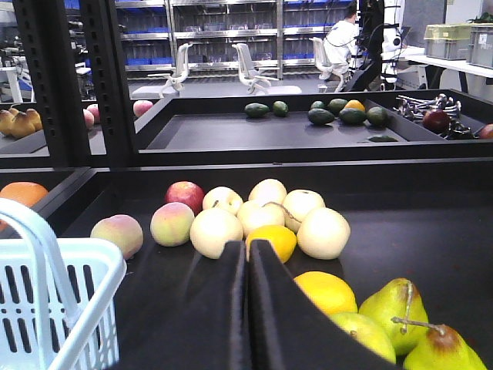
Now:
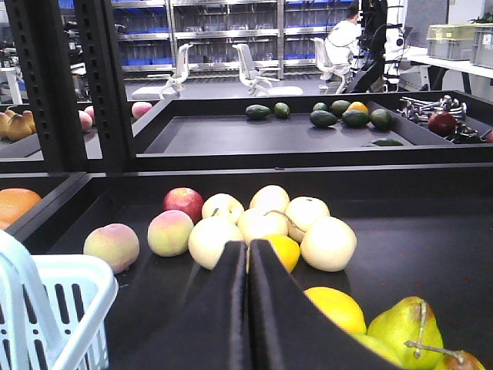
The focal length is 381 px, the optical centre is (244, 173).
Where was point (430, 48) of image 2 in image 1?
[427, 48]
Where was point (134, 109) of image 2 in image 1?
[135, 107]
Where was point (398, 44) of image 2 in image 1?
[395, 43]
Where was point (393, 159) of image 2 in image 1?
[387, 155]
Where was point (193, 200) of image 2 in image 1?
[194, 193]
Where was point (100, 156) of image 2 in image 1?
[104, 152]
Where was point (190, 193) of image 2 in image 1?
[191, 186]
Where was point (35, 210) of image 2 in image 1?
[42, 202]
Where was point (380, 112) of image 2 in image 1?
[377, 110]
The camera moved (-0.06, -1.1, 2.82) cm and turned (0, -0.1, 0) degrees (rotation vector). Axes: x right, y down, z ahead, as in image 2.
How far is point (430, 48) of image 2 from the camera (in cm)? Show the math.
In image 1: (427, 48)
Lens distortion: small
Without the rotation = (427, 48) rotated by (0, 0.1, 0) degrees = (428, 48)
Shift in x = 428 − 430 = -2 px, too small to triangulate
Depth by eye ≈ 275.6 cm
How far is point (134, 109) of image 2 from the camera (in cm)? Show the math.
In image 1: (135, 107)
Lens distortion: small
Without the rotation = (135, 107) rotated by (0, 0.1, 0) degrees = (136, 107)
Shift in x = 136 − 134 = 2 px, too small to triangulate
Depth by eye ≈ 146.2 cm
